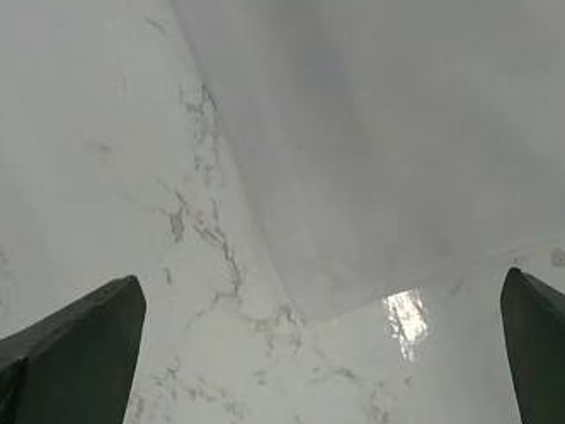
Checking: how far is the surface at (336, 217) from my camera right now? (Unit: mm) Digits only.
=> 243
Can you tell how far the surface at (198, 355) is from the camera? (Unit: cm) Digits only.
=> 27.0
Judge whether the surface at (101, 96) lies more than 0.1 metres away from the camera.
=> yep
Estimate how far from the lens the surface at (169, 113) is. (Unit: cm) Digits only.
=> 24.4
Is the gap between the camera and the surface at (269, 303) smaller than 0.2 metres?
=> nope
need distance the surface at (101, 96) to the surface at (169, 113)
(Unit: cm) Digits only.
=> 2.6
